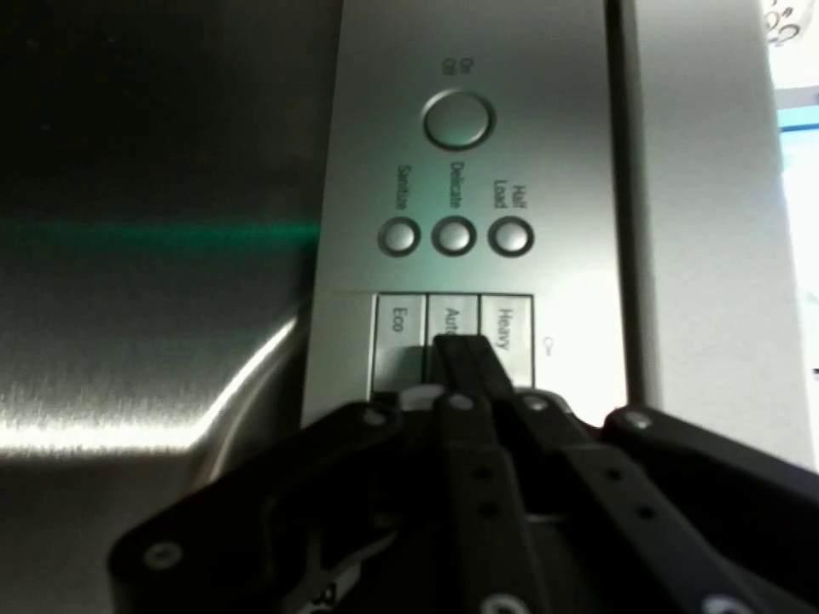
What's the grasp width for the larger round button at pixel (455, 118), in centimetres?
about 2.1 cm
